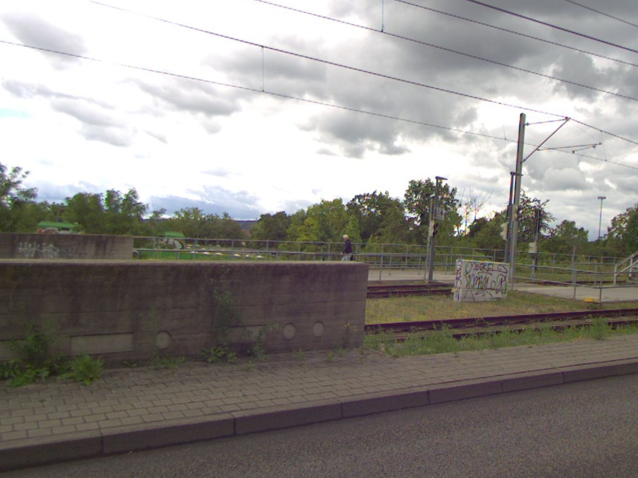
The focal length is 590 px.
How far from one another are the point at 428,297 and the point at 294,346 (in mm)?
11397

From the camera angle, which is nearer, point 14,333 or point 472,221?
point 14,333

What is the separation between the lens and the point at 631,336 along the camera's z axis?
8817mm

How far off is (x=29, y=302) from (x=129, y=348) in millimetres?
1029

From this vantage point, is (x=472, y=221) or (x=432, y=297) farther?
(x=472, y=221)

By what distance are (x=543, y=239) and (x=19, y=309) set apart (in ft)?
207

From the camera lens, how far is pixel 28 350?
5579mm

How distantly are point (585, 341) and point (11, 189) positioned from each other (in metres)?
23.6

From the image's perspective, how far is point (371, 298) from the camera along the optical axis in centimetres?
1712

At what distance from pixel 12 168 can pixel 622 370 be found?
938 inches

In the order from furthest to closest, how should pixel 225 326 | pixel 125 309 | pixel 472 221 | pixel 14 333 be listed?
pixel 472 221 → pixel 225 326 → pixel 125 309 → pixel 14 333

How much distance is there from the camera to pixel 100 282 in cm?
588

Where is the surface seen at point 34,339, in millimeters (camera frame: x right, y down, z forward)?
(-2655, 904, 5611)

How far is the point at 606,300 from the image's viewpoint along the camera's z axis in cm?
1860

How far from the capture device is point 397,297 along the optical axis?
57.3 ft

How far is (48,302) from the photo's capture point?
5.66 m

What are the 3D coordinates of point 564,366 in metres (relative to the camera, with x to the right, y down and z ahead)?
(2.83, 1.42, 6.70)

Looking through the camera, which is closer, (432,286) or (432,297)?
(432,297)

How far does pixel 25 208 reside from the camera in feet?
85.2

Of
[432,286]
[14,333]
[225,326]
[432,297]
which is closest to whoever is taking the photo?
[14,333]

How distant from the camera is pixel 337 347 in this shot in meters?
7.11

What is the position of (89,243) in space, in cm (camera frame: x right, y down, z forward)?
(-651, 13, 1709)

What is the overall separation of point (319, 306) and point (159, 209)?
23.8 meters
